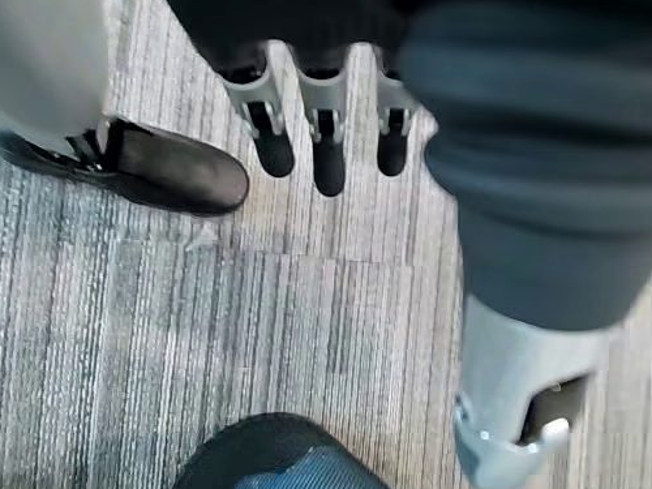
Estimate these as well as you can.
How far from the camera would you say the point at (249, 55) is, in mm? 92 mm
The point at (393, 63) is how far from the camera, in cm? 7.4 cm
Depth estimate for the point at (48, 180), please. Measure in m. 0.364 m
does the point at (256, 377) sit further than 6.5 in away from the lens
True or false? true
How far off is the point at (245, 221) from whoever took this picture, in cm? 40.5 cm
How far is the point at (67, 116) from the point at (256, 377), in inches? 11.5 in
